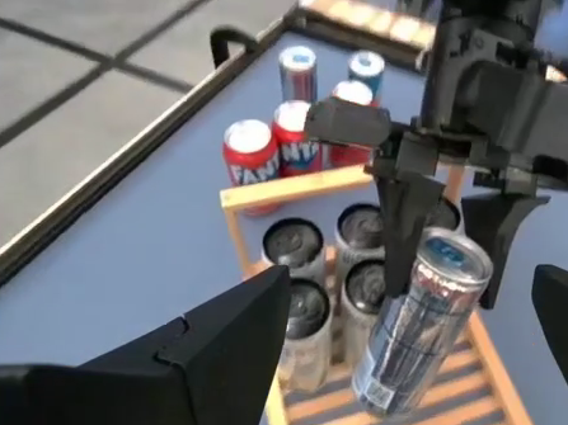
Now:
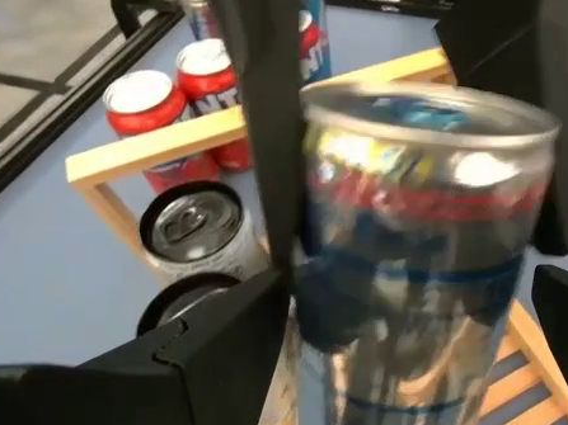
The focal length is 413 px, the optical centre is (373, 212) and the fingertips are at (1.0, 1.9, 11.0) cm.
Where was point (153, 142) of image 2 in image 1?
[270, 188]
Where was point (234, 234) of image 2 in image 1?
[316, 255]
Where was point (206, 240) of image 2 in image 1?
[300, 256]
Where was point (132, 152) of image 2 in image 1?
[258, 193]
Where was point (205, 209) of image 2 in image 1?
[301, 237]
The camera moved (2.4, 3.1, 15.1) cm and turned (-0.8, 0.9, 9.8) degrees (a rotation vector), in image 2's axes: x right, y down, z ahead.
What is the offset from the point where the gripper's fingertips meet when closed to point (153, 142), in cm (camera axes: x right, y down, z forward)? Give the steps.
Match in image 1: (270, 188)
Lens distortion: small
Corrected for the turn = (270, 188) rotated by (0.8, -0.9, -9.8) degrees = (260, 201)
Disparity in x = 260 - 153 = 107 px
Pixels from centre = 260 - 373 = -113 px
Depth = (focal length × move right - pixels from centre × move ahead) / disparity = (413 × 2.4 - (-113) × 15.1) / 107 = (991.2 - (-1706.3)) / 107 = 2697.5 / 107 = 25.2 cm
Right of the camera ≈ -13.6 cm
Down from the camera ≈ -4.3 cm
From the fingertips = (right, down, depth) - fingertips = (-13.6, -4.3, 25.2) - (1.0, 1.9, 11.0) = (-14.6, -6.2, 14.2) cm
Between the fingers? no
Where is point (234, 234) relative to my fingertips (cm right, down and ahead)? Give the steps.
Match in image 1: (316, 255)
Lens distortion: small
Corrected for the turn = (316, 255) rotated by (0.8, -0.9, -9.8) degrees = (317, 259)
Disparity in x = 317 - 234 = 83 px
Pixels from centre = 317 - 373 = -56 px
Depth = (focal length × move right - pixels from centre × move ahead) / disparity = (413 × 2.4 - (-56) × 15.1) / 83 = (991.2 - (-845.6)) / 83 = 1836.8 / 83 = 22.1 cm
Right of the camera = (x - centre x) × depth / focal length = (234 - 373) × 22.1 / 413 = -7.4 cm
Down from the camera = (y - centre y) × depth / focal length = (234 - 212) × 22.1 / 413 = 1.2 cm
From the fingertips = (right, down, depth) - fingertips = (-7.4, 1.2, 22.1) - (1.0, 1.9, 11.0) = (-8.4, -0.7, 11.1) cm
Between the fingers? no
